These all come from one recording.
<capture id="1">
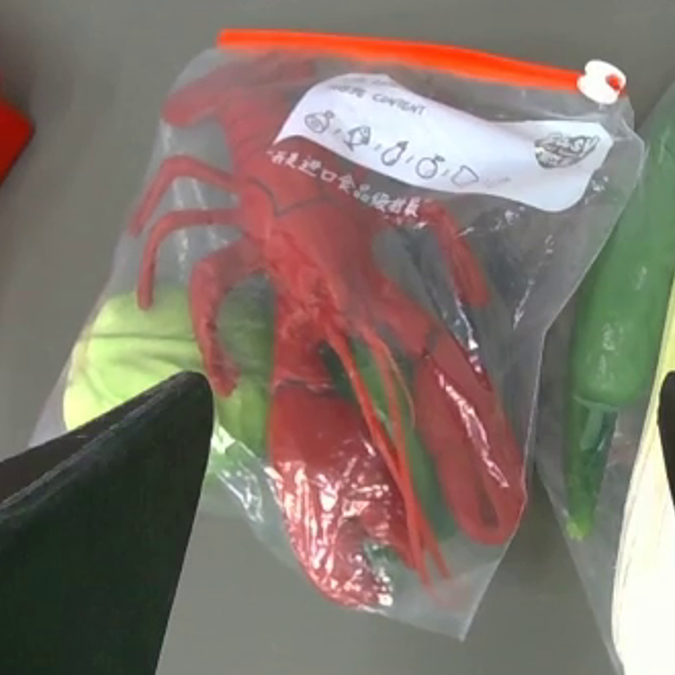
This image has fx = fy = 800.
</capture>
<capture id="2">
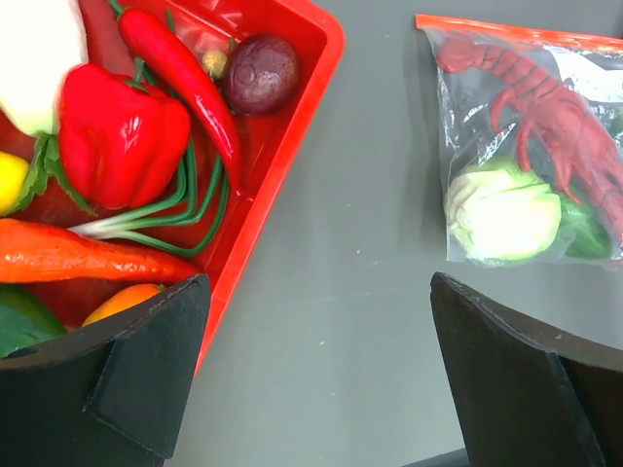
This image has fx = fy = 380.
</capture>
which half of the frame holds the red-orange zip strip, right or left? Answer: right
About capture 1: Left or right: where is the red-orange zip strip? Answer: right
